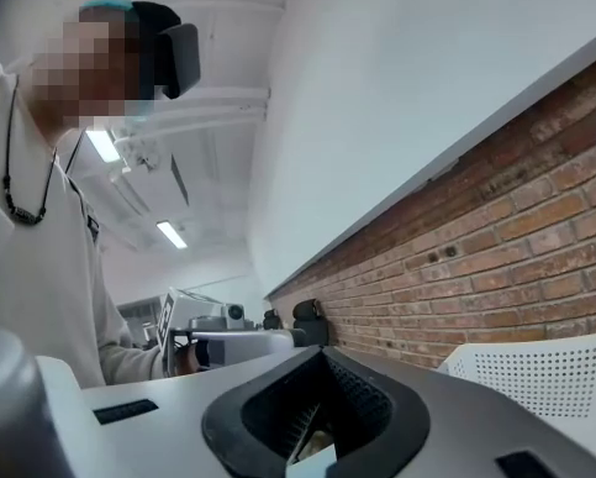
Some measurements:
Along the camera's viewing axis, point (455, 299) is 448 mm out.
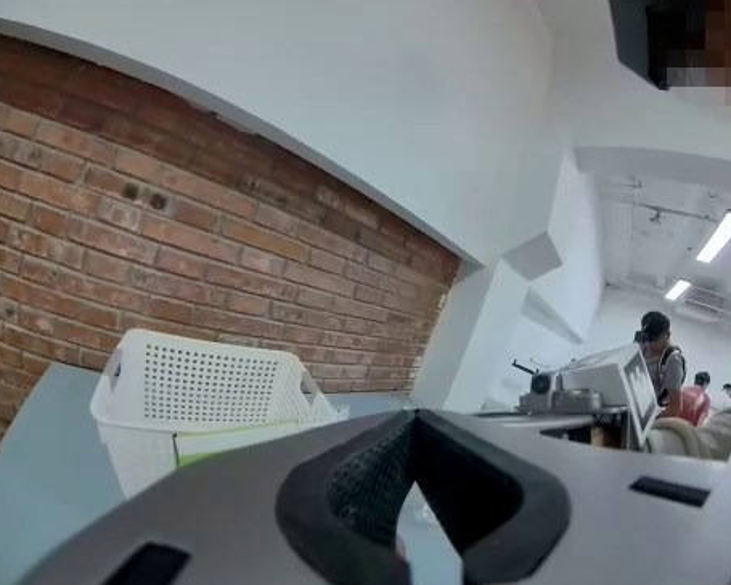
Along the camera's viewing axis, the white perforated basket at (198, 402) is 473 mm out.
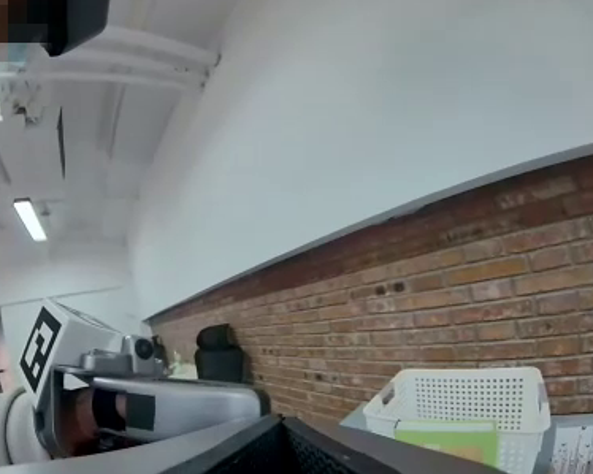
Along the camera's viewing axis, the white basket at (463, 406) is 441 mm out.
